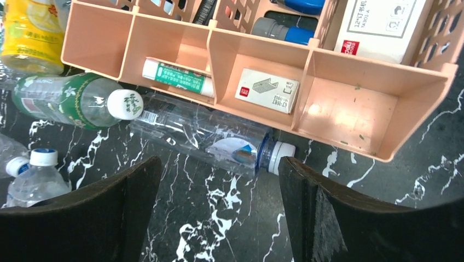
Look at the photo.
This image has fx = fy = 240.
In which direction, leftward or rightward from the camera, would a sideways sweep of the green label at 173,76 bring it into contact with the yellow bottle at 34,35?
Leftward
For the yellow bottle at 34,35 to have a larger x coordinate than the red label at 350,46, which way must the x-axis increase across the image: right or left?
Left
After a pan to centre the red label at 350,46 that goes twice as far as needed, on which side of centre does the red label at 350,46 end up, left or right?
Left
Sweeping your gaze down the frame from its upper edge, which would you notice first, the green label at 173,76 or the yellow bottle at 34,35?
The yellow bottle
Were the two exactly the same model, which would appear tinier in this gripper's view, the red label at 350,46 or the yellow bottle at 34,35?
The yellow bottle
